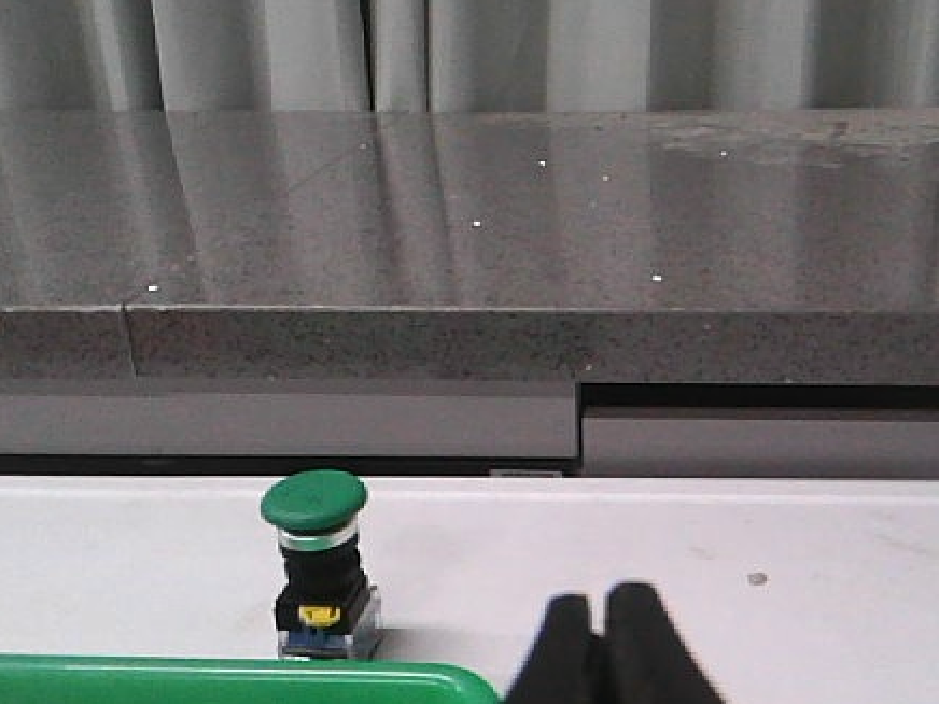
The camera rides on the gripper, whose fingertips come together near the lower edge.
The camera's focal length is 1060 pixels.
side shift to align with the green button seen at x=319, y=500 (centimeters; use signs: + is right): -10.5
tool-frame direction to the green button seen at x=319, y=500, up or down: down
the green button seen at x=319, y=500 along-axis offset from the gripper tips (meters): 0.250
